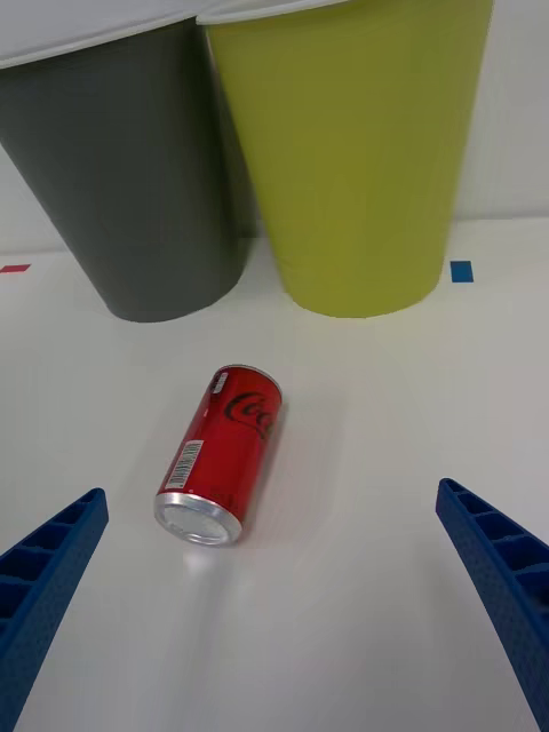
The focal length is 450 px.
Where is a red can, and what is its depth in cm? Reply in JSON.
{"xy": [211, 484], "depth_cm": 24.2}
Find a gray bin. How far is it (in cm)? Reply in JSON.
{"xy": [132, 158], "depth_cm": 34.0}
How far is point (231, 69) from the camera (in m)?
0.292
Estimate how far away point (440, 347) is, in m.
0.359
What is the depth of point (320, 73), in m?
0.261
